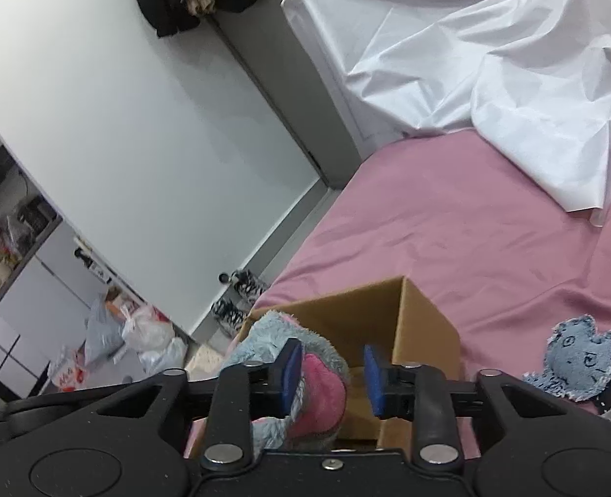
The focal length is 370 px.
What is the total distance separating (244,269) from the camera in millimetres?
1489

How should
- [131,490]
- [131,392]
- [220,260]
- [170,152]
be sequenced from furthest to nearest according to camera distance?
[220,260] → [170,152] → [131,392] → [131,490]

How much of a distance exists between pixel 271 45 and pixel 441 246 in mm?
1220

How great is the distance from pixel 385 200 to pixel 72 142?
112.9 centimetres

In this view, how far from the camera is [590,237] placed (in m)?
0.245

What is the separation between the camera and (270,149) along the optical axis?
1.560 m

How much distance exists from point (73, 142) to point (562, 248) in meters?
1.356

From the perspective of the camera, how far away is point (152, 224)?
1280mm

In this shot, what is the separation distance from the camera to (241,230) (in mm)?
1510

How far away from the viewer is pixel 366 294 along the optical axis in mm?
241

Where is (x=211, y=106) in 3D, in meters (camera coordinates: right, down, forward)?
(-0.384, -0.570, 1.369)

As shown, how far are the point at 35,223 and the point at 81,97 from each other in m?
1.546

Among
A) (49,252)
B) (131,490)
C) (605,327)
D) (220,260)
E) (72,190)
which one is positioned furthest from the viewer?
(49,252)

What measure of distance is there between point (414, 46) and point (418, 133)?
17.4 cm

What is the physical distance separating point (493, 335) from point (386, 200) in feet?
0.864

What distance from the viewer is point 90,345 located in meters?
1.857

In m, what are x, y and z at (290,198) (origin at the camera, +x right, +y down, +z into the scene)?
(-0.068, -0.224, 1.649)

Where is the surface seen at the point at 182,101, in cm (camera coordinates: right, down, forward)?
(-48.3, -57.2, 129.3)

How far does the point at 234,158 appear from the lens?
4.789 ft

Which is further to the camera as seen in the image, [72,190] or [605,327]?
[72,190]

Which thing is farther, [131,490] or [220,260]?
[220,260]

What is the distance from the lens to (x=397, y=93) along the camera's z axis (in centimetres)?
54.6

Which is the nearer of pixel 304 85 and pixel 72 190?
pixel 72 190
